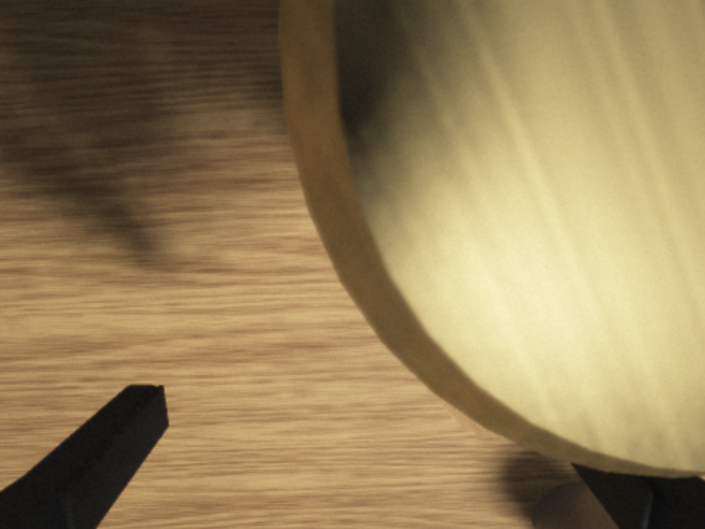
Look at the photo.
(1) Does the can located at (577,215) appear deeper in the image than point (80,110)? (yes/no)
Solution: No
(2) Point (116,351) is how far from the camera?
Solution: ~14.7 centimeters
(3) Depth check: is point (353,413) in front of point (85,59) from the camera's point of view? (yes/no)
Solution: No
